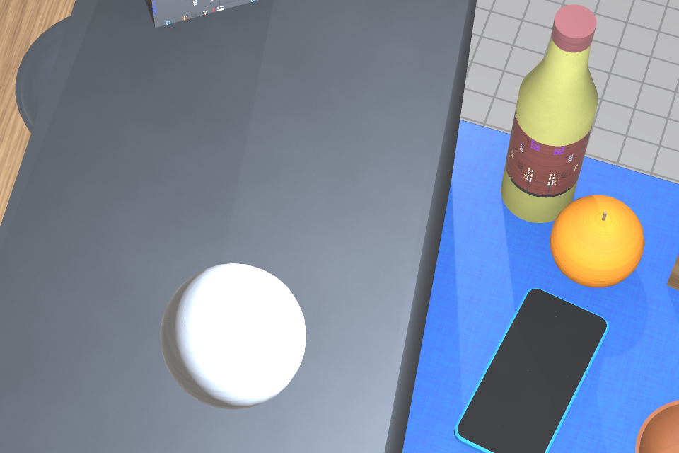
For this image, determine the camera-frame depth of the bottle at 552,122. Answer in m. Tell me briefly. Around 1.27 meters.
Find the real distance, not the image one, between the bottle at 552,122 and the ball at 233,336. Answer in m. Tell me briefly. approx 0.53 meters
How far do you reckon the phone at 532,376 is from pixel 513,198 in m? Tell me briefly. I'd say 0.15 meters.
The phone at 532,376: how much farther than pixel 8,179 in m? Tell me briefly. It's 0.30 meters deeper.
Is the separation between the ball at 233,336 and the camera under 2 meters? yep
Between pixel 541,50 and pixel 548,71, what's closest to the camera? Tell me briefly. Closer: pixel 548,71
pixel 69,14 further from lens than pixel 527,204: nope
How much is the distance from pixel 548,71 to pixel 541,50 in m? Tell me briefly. I get 1.36 meters.
